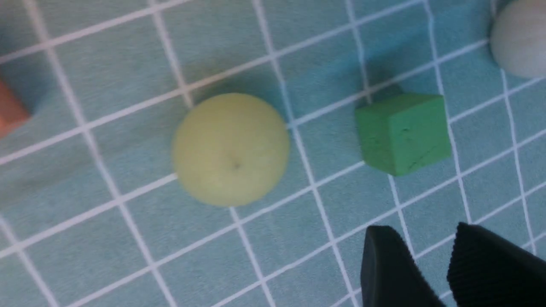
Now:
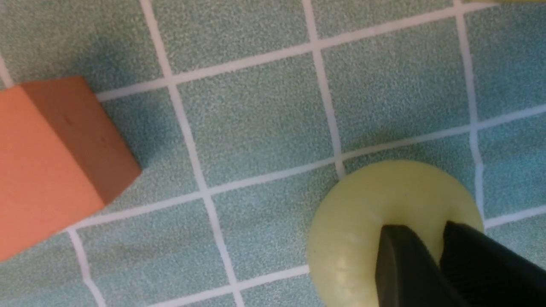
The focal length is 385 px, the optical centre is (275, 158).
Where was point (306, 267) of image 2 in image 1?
[174, 174]
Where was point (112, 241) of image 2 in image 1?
[11, 176]
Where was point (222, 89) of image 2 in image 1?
[87, 46]
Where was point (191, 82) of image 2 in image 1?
[63, 44]
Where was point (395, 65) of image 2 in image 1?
[210, 21]
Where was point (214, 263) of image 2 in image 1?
[101, 183]
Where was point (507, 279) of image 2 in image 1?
on the gripper
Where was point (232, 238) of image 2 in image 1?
[113, 161]
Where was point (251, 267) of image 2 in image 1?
[129, 183]
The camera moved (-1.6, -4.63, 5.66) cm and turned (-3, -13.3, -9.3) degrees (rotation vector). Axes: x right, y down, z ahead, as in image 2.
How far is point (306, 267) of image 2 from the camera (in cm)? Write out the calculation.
Same point in image 1: (174, 174)
Lens distortion: small
With the camera's turn undone = (174, 174) rotated by (3, 13.3, 9.3) degrees = (266, 145)
Parallax in y = 145 - 267 = -122 px
Pixels from centre = 145 - 158 = -13 px
Depth = (focal length * move down - pixels from centre * move ahead) / parallax = (385 * (-4.63) - (-13) * 5.66) / (-122) = (-1782.55 - (-73.58)) / (-122) = -1708.97 / (-122) = 14.0 cm
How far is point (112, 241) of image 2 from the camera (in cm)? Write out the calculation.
Same point in image 1: (11, 176)
Lens distortion: small
With the camera's turn undone = (11, 176) rotated by (3, 13.3, 9.3) degrees = (128, 124)
Parallax in y = 124 - 241 = -117 px
Pixels from centre = 124 - 158 = -34 px
Depth = (focal length * move down - pixels from centre * move ahead) / parallax = (385 * (-4.63) - (-34) * 5.66) / (-117) = (-1782.55 - (-192.44)) / (-117) = -1590.11 / (-117) = 13.6 cm
